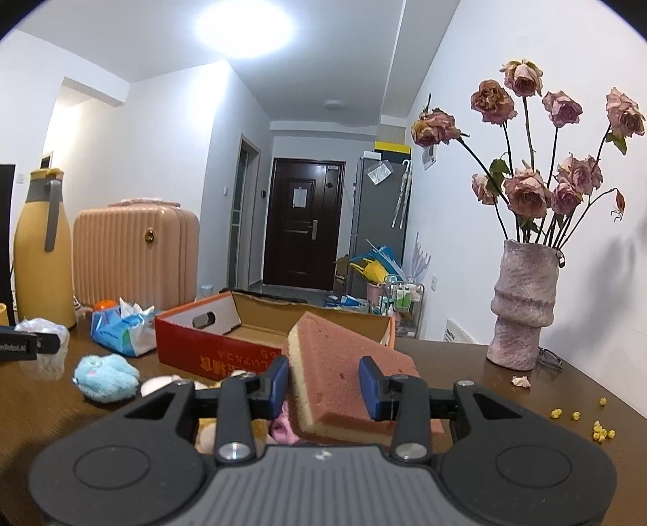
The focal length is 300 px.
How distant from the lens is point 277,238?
485.6 cm

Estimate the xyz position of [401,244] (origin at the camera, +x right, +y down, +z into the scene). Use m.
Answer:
(0.801, -0.490, 3.029)

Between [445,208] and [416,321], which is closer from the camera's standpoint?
[445,208]

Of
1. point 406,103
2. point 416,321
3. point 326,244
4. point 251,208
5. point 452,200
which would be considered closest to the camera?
point 452,200

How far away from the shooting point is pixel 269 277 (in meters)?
4.978

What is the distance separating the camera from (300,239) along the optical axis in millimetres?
4827

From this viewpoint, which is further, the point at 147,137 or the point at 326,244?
the point at 326,244

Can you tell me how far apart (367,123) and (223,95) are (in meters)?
2.322

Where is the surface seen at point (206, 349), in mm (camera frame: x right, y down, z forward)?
(-155, 75, 370)

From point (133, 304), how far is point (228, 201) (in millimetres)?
3037

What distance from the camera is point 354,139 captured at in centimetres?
440.2

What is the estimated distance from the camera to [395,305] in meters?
2.015

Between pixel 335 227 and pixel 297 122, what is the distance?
1.840 meters

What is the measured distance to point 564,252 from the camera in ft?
1.931

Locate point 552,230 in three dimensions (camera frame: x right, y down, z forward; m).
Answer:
(0.413, -0.111, 0.421)

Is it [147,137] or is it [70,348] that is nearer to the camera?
[70,348]

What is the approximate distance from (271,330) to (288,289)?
4348 mm

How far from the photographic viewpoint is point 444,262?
168.9 cm

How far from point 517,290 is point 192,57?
3.445m

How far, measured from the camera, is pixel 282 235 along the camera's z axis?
15.872 ft

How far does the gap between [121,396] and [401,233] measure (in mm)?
3012

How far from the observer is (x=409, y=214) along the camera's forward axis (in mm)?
2892

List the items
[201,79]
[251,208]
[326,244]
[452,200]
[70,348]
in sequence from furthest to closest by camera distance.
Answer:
[326,244], [251,208], [201,79], [452,200], [70,348]
